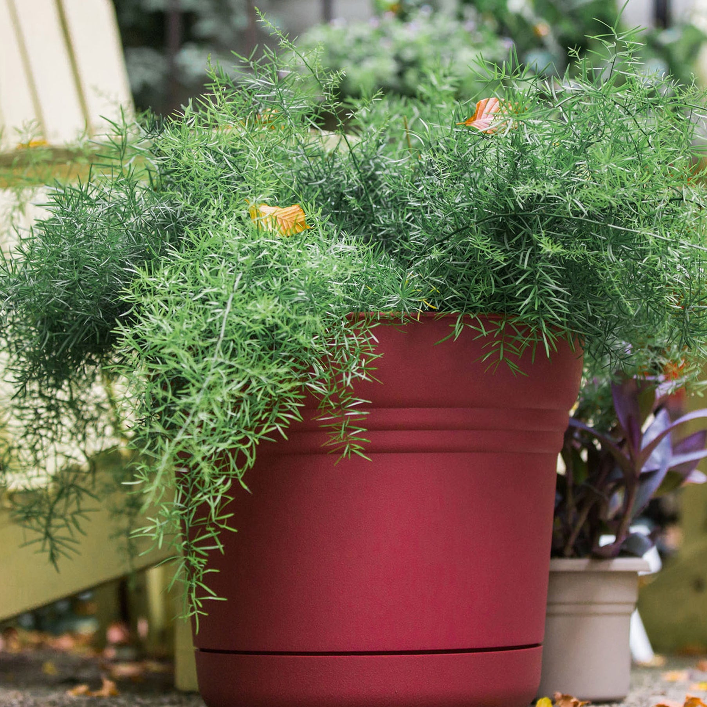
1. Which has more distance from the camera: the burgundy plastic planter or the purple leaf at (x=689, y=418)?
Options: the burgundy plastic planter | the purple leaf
the purple leaf
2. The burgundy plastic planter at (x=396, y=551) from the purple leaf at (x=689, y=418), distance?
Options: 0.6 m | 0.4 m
0.4 m
